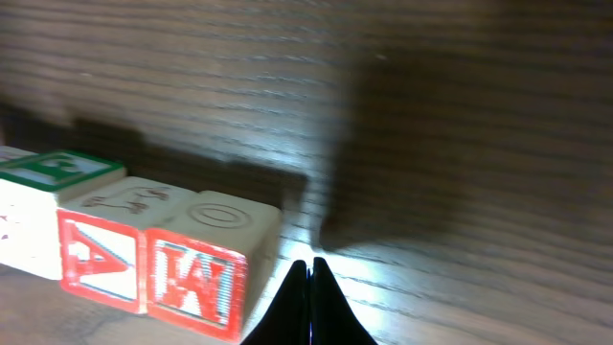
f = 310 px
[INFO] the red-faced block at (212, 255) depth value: 8.1 centimeters
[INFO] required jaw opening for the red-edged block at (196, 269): 2.8 centimeters
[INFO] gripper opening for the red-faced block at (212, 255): 3.7 centimeters
